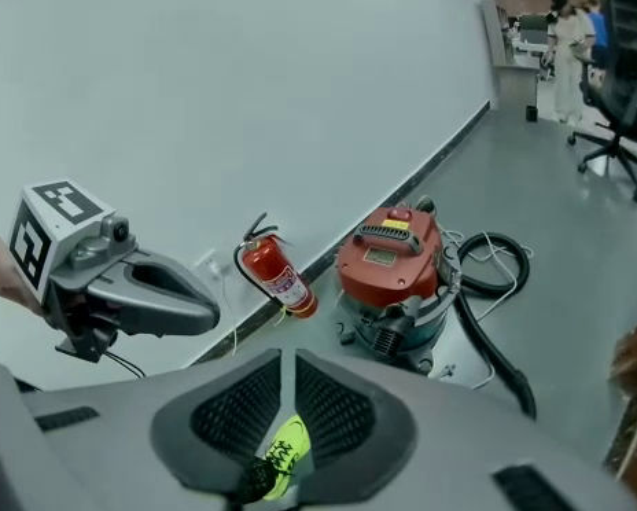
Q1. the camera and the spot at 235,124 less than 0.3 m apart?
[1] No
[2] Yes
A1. 1

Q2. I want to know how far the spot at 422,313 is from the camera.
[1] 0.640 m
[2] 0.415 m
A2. 2

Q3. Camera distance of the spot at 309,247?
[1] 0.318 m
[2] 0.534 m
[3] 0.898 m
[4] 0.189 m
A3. 3

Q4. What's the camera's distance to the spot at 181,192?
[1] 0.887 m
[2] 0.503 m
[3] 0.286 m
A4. 2

